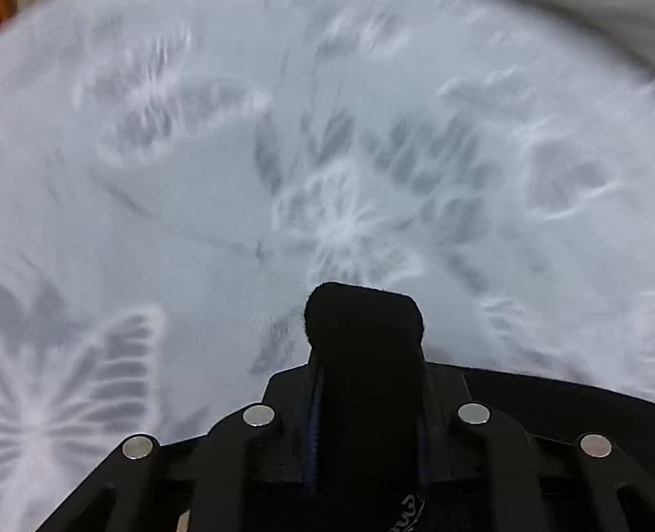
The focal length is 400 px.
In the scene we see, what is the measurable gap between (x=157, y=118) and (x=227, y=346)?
0.456 feet

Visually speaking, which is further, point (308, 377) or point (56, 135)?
point (56, 135)

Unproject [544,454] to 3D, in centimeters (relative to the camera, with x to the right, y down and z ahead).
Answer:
(4.5, 4.1, 7.0)

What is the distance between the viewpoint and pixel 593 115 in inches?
11.33

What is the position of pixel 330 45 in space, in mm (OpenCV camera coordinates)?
(-1, -162, 264)

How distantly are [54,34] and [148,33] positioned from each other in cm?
10.1

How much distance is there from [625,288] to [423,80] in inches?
7.79

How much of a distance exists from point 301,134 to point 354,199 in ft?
0.170

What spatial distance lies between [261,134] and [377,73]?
0.337 ft

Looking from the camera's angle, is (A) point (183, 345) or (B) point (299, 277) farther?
(B) point (299, 277)

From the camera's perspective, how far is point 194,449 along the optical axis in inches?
2.88

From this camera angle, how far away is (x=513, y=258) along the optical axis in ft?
0.635

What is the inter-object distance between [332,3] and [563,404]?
34.7cm

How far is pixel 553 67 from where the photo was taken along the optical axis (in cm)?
31.9

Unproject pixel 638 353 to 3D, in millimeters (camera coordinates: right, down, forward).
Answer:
(174, 54, 174)

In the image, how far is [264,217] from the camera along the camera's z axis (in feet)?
0.604

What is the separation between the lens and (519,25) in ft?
1.170

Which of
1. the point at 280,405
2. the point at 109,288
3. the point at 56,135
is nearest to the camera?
the point at 280,405

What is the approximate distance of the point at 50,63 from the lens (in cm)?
22.2

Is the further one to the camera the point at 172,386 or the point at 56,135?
the point at 56,135

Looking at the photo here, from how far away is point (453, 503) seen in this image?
0.068 m

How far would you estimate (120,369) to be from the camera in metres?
0.141

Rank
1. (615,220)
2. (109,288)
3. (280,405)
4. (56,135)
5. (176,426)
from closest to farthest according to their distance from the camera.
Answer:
(280,405)
(176,426)
(109,288)
(56,135)
(615,220)
